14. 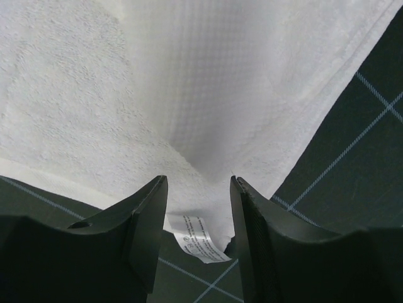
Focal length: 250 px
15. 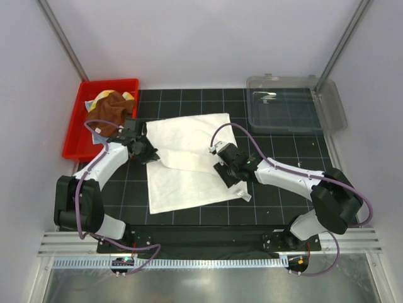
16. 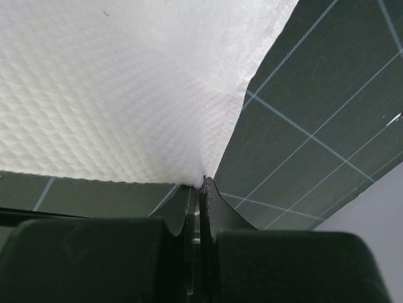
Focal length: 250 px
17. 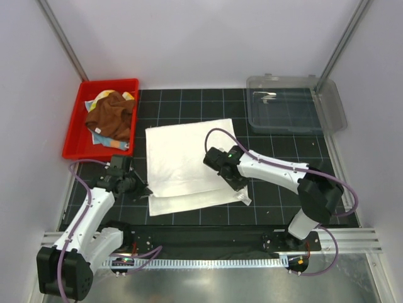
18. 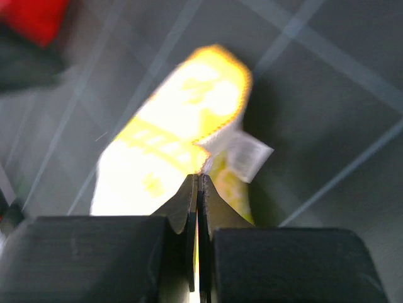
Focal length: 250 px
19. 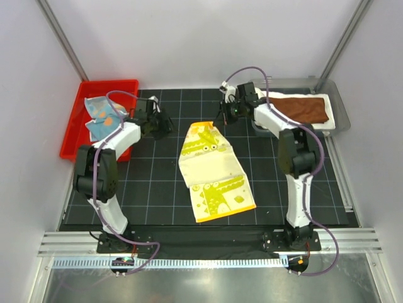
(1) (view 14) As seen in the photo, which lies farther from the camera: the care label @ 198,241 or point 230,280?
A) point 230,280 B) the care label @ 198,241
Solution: A
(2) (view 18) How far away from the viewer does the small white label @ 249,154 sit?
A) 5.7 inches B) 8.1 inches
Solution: B
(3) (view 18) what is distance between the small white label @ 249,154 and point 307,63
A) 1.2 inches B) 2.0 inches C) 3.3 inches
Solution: C
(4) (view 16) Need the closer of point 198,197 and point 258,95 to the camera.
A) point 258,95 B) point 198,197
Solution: B
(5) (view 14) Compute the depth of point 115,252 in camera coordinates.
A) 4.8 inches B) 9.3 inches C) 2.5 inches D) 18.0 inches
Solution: C
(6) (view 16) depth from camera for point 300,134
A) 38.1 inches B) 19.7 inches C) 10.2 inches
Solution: C
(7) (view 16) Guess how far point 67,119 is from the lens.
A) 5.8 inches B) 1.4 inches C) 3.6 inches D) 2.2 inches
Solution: C
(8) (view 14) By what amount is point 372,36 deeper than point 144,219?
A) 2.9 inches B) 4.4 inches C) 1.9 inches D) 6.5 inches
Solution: A
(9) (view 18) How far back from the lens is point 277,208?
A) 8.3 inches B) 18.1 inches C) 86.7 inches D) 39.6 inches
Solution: A
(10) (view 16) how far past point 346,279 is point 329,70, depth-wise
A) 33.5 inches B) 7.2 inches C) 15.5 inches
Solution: B
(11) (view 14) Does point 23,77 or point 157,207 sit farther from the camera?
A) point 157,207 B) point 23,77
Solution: B
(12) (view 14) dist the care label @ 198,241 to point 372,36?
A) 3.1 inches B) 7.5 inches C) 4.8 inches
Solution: B
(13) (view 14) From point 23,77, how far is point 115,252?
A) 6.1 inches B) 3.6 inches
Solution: A
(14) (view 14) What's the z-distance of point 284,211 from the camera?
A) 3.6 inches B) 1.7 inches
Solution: A
